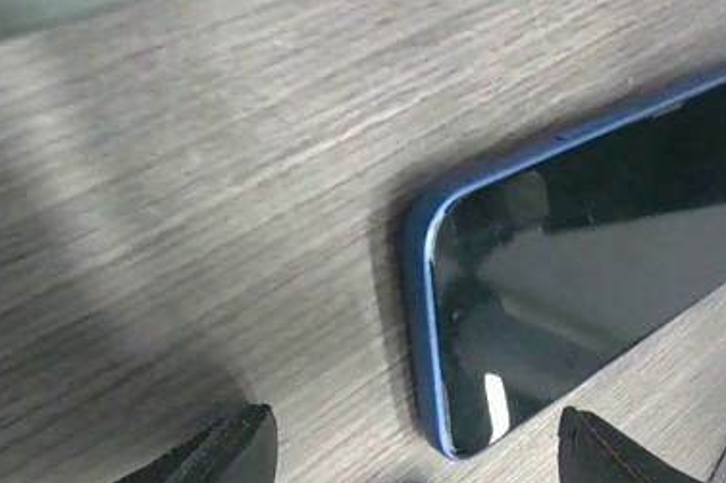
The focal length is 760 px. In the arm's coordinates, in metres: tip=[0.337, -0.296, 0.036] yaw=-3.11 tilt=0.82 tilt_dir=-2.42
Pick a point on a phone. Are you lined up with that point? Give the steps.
Phone: at (549, 256)
Where the gripper would land if it went straight down: (346, 379)
Offset right in the image ≈ 0.055 m
Offset up in the image ≈ 0.019 m
Image right, in the arm's axes = (cos(yaw), sin(yaw)) = (cos(-3.11), sin(-3.11)) = (-1.000, -0.032)
Image up, in the arm's axes = (-sin(yaw), cos(yaw)) = (0.032, -1.000)
Move = offset right * image right + offset up * image up = 0.055 * (-1.000, -0.032) + 0.019 * (0.032, -1.000) = (-0.054, -0.021) m
Target = tip + move = (0.337, -0.296) + (-0.054, -0.021) = (0.283, -0.317) m
Distance to move = sqrt((-0.054)^2 + (-0.021)^2) = 0.058 m
Lined up (within 0.02 m)? 0.058 >= 0.02, so no
